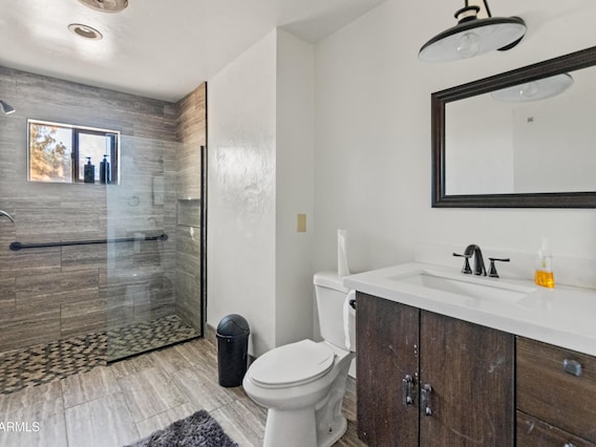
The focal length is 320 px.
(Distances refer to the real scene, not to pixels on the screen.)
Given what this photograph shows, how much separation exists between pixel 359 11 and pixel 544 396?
2.15 metres

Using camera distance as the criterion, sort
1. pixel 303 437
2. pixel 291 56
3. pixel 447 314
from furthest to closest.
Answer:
pixel 291 56, pixel 303 437, pixel 447 314

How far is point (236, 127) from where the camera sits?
2.63m

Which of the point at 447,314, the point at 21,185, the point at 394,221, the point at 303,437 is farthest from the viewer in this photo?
the point at 21,185

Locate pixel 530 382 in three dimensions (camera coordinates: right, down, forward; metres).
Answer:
(0.67, 0.46, 0.91)

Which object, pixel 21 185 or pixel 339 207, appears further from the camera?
pixel 21 185

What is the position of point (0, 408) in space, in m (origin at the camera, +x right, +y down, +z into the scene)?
(-1.84, 1.15, 2.00)

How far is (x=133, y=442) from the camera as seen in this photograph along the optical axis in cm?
170

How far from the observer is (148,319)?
126 inches

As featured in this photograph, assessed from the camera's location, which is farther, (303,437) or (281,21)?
(281,21)

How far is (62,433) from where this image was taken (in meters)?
1.77

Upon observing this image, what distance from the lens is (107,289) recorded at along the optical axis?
3092 millimetres

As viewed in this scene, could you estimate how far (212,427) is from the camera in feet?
5.92

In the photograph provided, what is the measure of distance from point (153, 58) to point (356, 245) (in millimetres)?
2186

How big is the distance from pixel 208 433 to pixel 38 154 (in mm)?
2788

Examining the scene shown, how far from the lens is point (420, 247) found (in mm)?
1776

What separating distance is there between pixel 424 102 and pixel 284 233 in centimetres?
119

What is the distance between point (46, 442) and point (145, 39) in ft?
8.39

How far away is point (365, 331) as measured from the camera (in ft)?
4.59

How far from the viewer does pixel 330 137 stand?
2287 mm

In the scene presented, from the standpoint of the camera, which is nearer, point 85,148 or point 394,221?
point 394,221

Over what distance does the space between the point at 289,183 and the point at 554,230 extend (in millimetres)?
1507

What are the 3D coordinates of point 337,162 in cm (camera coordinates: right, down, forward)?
(28, -43, 224)
